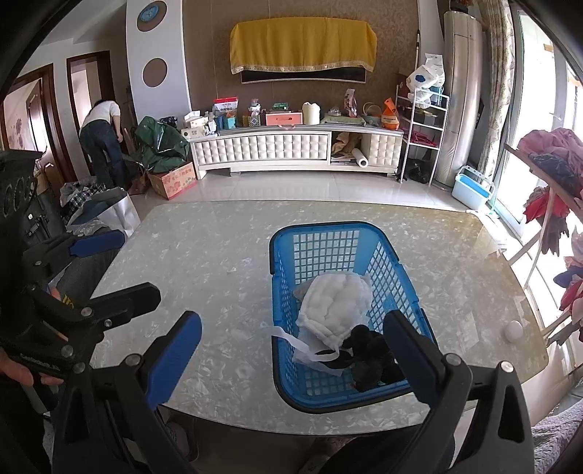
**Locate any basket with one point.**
(280, 277)

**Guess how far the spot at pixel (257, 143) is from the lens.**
About 5.1 ft.

